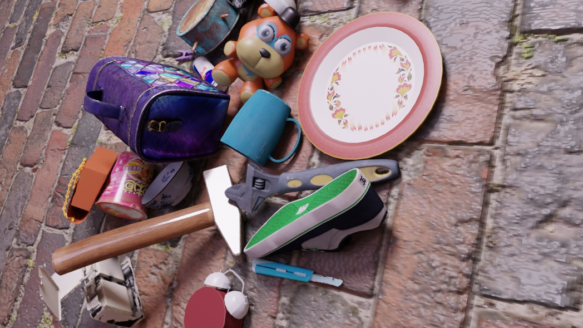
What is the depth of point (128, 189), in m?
0.913
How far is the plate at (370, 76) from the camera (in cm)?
74.1
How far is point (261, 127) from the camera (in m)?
0.761
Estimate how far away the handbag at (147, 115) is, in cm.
86.9
